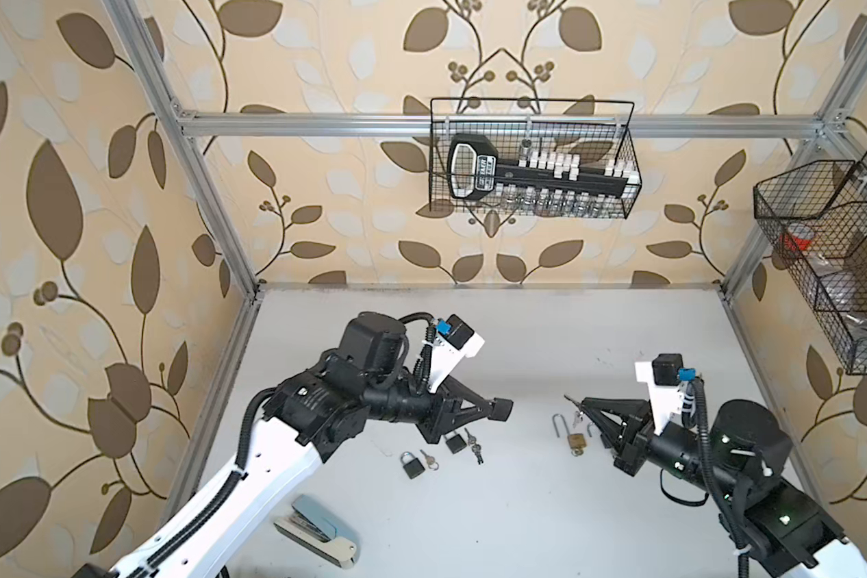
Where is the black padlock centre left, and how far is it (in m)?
(413, 467), 0.935 m
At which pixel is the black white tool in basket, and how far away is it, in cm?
(473, 167), 85.8 cm
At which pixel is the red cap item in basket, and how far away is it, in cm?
(798, 237), 89.3 cm
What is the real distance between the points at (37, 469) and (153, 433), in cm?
23.9
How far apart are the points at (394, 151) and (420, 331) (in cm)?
54.8
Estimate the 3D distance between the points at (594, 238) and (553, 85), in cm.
37.8
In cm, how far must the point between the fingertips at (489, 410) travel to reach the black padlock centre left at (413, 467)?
32.5
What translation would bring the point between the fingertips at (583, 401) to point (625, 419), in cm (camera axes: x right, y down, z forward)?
3.9, 1.5, -5.4
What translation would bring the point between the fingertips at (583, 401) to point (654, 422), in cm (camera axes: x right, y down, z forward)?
6.3, 1.4, -8.3
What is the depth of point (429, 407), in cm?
60.2
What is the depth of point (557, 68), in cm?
87.8
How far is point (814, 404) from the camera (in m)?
0.98
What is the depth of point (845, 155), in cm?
86.9
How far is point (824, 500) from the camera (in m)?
0.94
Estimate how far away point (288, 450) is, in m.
0.47
